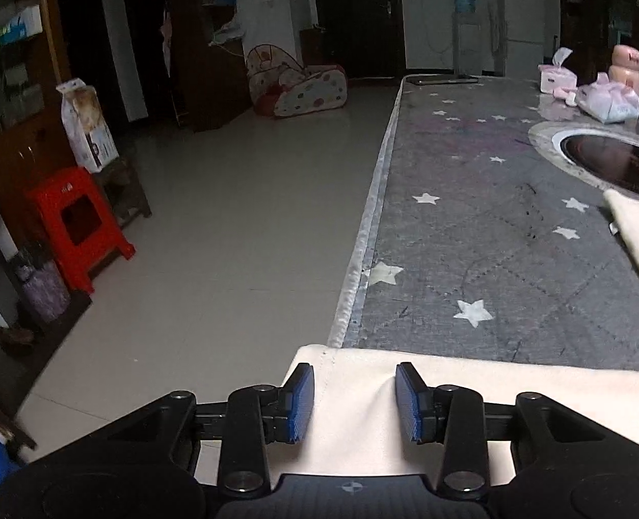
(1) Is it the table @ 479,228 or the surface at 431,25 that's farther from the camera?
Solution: the surface at 431,25
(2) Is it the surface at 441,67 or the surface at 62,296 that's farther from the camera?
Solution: the surface at 441,67
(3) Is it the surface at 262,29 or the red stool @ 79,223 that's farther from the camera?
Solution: the surface at 262,29
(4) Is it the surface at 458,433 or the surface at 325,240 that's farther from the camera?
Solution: the surface at 325,240
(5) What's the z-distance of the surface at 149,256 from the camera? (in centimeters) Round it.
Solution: around 166 centimeters
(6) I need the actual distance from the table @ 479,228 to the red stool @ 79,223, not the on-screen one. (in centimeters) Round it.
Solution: around 170 centimeters
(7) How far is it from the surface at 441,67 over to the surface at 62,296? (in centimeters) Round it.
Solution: around 455 centimeters
